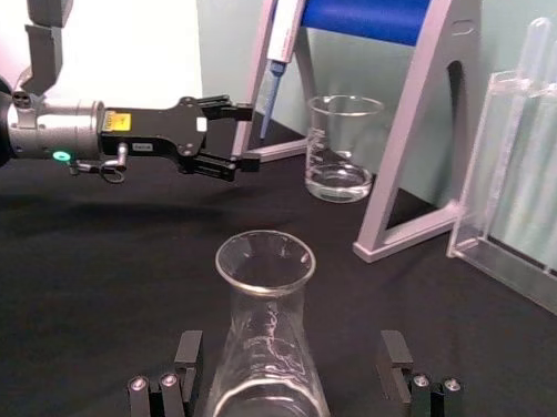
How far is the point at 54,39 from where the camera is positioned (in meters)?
0.33

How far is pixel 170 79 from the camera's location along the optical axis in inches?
41.89

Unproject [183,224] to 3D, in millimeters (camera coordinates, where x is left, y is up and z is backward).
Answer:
(109, -18, -501)

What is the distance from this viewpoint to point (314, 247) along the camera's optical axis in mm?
466

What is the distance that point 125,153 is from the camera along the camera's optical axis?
39.8 cm

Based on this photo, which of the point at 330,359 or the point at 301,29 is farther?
the point at 301,29

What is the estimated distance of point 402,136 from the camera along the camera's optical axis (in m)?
0.40

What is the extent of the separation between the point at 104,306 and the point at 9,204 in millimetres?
258

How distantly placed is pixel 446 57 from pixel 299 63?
0.29 metres

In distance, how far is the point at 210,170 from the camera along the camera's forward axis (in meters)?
0.41

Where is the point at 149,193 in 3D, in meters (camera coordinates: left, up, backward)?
(0.169, 0.020, -0.567)

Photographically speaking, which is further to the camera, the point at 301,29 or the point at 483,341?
the point at 301,29

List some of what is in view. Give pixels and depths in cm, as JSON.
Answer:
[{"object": "flask", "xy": [265, 351], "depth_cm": 19.9}]

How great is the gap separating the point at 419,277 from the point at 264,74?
1.216 ft

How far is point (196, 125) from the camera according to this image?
416 mm

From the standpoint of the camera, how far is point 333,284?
413 millimetres

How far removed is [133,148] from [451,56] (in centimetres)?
30.0
